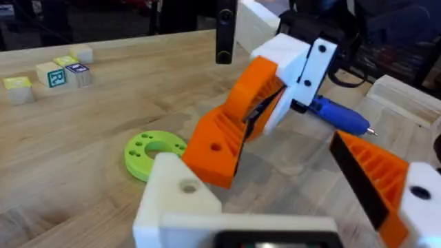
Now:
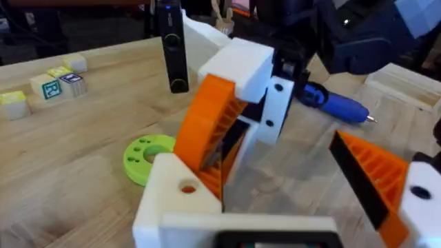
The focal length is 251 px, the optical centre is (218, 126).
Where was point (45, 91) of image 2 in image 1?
[50, 80]
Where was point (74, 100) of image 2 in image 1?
[78, 90]
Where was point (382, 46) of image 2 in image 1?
moved
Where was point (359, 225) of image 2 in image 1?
[354, 236]
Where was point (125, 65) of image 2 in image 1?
[131, 59]
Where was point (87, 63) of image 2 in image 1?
[94, 54]
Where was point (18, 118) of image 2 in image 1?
[21, 104]
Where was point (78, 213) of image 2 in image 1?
[77, 203]
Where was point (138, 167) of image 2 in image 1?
[139, 161]
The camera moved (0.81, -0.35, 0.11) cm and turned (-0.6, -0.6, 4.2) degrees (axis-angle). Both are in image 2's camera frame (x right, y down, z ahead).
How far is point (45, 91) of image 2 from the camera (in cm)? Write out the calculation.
Match in image 1: (50, 80)
Lens distortion: small
With the camera's turn undone = (50, 80) rotated by (0.6, 0.6, -4.2) degrees = (51, 90)
Parallax in x = 51 − 45 = 6 px, too small to triangulate
Estimated depth ≈ 43.0 cm
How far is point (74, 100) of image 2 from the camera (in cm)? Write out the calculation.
Match in image 1: (78, 90)
Lens distortion: small
With the camera's turn undone = (78, 90) rotated by (0.6, 0.6, -4.2) degrees = (79, 98)
Parallax in x = 79 − 74 = 5 px, too small to triangulate
Estimated depth ≈ 44.6 cm
